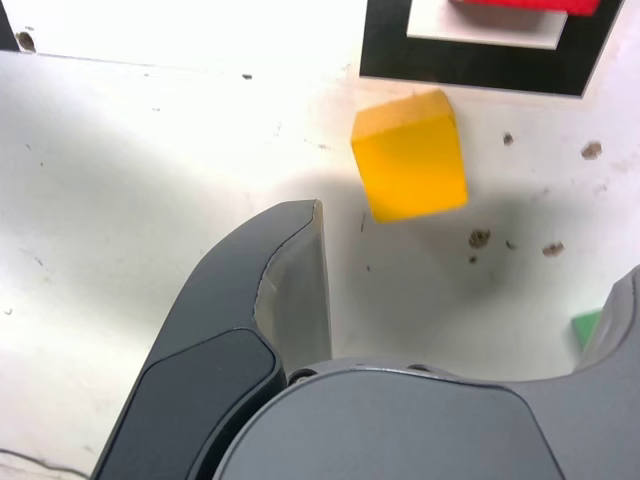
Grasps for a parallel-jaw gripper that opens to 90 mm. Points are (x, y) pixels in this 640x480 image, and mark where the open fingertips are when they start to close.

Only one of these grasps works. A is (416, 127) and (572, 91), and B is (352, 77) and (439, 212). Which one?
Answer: B

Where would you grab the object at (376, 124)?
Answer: [[343, 165], [478, 128]]

